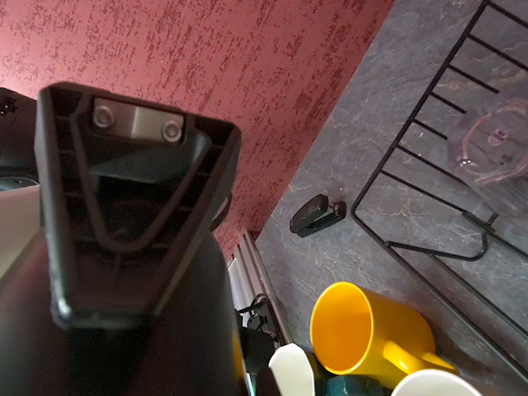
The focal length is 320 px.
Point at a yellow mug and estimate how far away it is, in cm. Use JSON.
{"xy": [347, 329], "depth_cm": 36.1}
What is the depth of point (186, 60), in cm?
61.0
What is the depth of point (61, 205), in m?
0.068
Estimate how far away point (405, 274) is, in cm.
38.0
